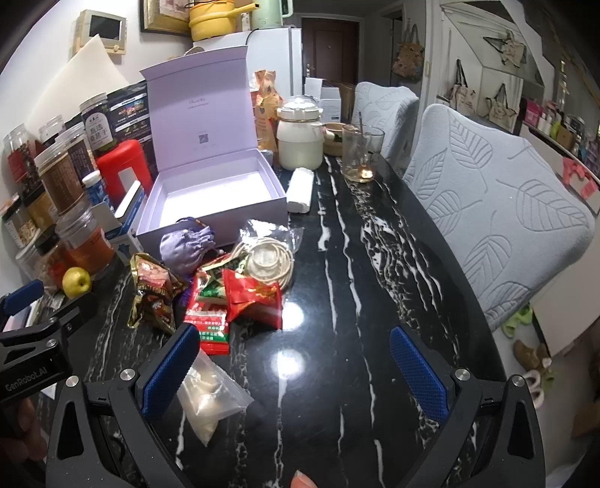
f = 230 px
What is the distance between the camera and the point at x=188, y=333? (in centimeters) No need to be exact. 10 cm.
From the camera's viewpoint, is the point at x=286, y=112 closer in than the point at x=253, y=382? No.
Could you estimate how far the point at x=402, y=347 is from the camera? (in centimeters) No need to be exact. 9 cm.
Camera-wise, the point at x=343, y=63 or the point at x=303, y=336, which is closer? The point at x=303, y=336.
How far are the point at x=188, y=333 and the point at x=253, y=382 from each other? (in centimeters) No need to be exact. 13 cm.
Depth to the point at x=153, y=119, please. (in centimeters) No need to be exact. 35 cm.
